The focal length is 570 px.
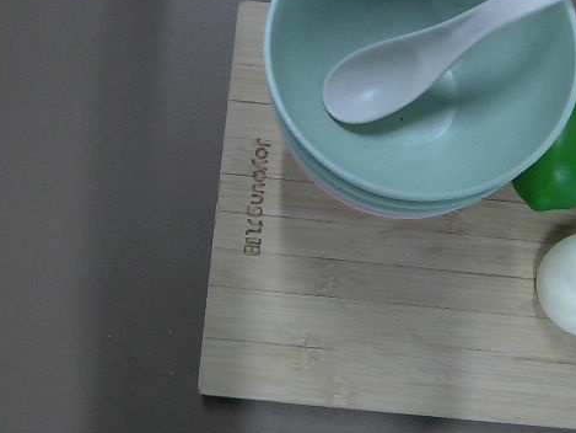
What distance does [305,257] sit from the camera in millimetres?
339

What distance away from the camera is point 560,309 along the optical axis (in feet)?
1.007

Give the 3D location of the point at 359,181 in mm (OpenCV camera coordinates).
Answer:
(28, -14, 225)

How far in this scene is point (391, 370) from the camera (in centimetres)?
33.2

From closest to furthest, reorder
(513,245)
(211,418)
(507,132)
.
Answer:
1. (507,132)
2. (513,245)
3. (211,418)

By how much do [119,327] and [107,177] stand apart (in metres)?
0.094

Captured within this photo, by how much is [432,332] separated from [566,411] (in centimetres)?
9.1

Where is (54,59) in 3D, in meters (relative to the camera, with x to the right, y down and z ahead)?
(-0.149, -0.100, 0.373)

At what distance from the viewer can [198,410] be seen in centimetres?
35.4

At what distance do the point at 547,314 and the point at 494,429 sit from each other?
0.262 ft

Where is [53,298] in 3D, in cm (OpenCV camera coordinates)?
(-14.6, 5.1, 36.4)

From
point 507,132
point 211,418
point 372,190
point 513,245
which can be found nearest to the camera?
point 372,190

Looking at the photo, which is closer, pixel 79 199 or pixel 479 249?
pixel 479 249

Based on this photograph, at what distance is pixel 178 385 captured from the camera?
355mm

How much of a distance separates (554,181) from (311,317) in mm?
156

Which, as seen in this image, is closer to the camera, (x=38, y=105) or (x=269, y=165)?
(x=269, y=165)

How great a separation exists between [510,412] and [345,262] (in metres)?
0.131

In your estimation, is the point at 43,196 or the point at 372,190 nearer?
the point at 372,190

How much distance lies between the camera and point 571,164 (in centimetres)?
28.7

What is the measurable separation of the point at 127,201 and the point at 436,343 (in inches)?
8.25

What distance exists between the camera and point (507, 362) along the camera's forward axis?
0.328m

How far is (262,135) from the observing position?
1.129ft

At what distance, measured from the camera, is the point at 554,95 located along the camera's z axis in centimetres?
24.0
